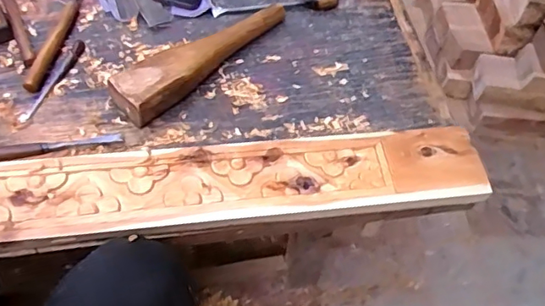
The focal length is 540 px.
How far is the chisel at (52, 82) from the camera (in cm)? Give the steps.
Edge pixels: (82, 41), (19, 120)
Real size ≈ 13.4 cm
Size in the image = sqrt((82 - 19)^2 + (120 - 41)^2) = 101 px
Distance from the camera = focal length * real size / size in the image = 540 * 13.4 / 101 = 71.6 cm
